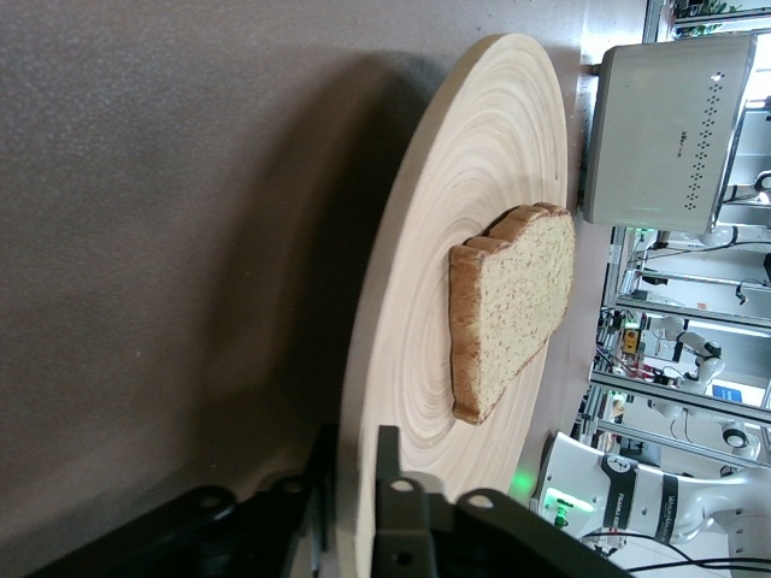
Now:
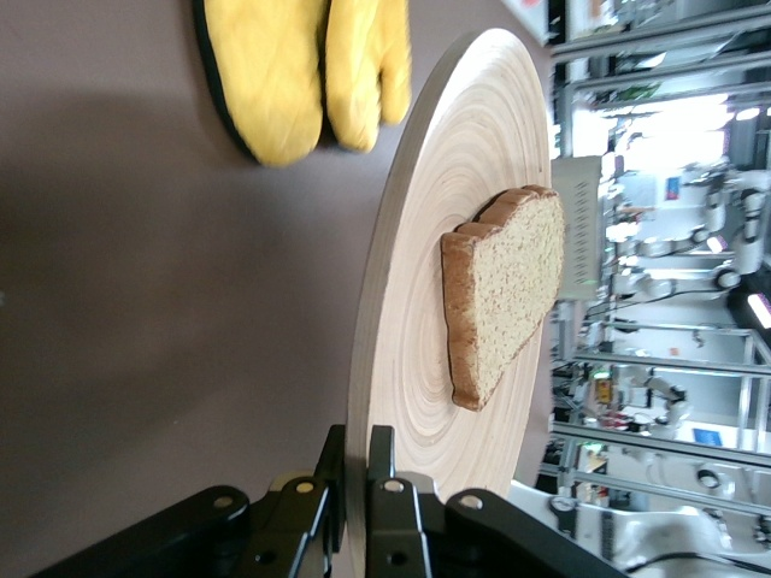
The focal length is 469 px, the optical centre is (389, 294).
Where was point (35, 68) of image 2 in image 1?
out of view
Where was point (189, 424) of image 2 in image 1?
[169, 359]
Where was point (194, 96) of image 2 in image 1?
out of view
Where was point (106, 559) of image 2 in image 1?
on the gripper
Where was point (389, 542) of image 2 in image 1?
on the gripper
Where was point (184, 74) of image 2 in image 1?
out of view
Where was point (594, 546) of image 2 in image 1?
[653, 513]
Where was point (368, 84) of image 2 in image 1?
out of view
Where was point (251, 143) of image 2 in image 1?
out of view
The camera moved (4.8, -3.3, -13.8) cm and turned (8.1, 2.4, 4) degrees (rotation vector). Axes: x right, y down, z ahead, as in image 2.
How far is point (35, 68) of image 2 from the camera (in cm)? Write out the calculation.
Match in image 1: out of view, so can't triangulate
Estimated depth ≈ 18.7 cm
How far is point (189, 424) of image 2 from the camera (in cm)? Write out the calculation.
Match in image 1: (169, 359)
Lens distortion: small
Without the rotation = (169, 359) rotated by (-8.1, -2.4, -4) degrees = (144, 448)
Shift in x = 144 − 189 = -45 px
Pixels from centre = 144 − 389 = -245 px
Depth = (focal length × move right − pixels from centre × move ahead) ÷ shift = (469 × 4.8 − (-245) × (-13.8)) ÷ (-45) = (2251.2 − 3381) ÷ (-45) = -1129.8 ÷ (-45) = 25.1 cm
